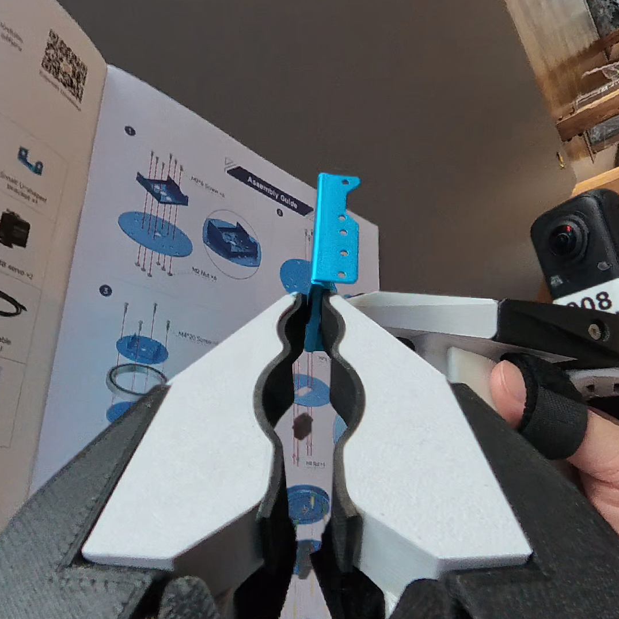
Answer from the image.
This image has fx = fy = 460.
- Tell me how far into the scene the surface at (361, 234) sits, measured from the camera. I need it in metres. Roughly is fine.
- Somewhere near 0.35 metres.
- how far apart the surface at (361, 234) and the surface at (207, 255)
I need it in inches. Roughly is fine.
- Around 6 inches.
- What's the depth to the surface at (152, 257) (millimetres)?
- Somewhere near 221 millimetres.
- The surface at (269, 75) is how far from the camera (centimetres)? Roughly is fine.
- 32 centimetres.
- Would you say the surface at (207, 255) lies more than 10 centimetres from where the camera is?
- yes
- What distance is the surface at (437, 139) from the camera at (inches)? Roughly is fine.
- Depth: 19 inches.
